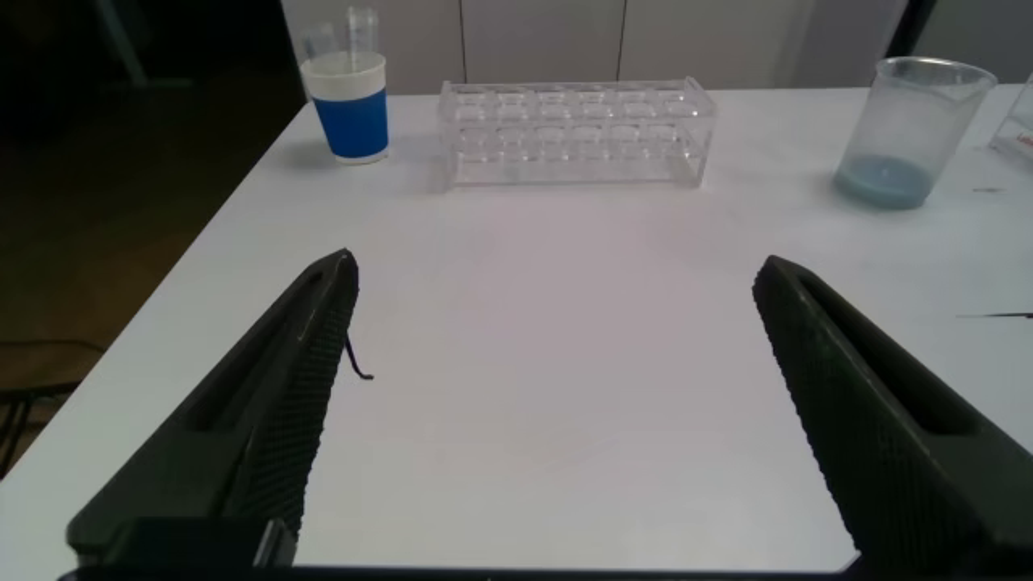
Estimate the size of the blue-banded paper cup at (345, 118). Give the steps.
Real size ≈ 10.3 cm
Opposite edges: (343, 52), (347, 163)
Size in the image = √((347 − 343)² + (163 − 52)²) = 111 px
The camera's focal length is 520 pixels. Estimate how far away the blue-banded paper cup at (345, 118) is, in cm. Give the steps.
Distance = focal length × real size ÷ size in the image = 520 × 10.3 ÷ 111 = 48.3 cm
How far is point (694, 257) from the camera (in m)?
0.400
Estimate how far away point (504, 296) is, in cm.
37.0
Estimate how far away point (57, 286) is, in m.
1.583
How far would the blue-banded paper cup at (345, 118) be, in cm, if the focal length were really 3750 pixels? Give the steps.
Distance = focal length × real size ÷ size in the image = 3750 × 10.3 ÷ 111 = 348.0 cm
